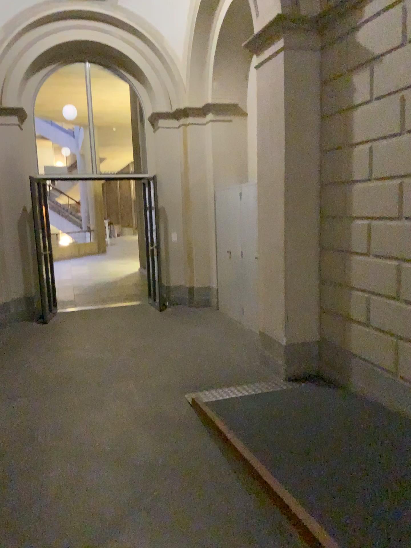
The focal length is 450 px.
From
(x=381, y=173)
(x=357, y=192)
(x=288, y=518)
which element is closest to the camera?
(x=288, y=518)

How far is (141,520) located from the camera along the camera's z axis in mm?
2361

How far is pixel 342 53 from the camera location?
11.7ft

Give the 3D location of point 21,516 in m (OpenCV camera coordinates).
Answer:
(-0.97, 1.32, 2.41)

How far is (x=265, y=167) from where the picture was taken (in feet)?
13.3

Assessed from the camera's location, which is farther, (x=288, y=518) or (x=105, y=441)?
(x=105, y=441)

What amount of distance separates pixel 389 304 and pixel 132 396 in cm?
220

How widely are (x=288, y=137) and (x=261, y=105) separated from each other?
1.30 feet

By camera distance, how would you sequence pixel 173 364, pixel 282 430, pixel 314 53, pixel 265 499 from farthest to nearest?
1. pixel 173 364
2. pixel 314 53
3. pixel 282 430
4. pixel 265 499

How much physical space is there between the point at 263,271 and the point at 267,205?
0.62 m

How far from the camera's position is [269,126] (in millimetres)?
3975

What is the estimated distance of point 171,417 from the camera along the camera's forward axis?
3459mm

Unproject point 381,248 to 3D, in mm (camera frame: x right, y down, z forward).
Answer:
(1282, -143, 3301)

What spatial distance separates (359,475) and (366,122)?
2387 mm

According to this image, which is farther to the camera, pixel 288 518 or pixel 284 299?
pixel 284 299

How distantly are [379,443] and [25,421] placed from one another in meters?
2.53

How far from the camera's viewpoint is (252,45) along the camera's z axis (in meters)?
4.11

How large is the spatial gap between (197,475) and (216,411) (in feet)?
2.19

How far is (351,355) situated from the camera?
3766mm

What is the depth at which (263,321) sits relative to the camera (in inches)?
176

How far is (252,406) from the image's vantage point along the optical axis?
3.44 m

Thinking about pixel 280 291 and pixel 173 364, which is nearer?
pixel 280 291

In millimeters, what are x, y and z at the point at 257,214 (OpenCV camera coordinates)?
(480, -495, 4172)
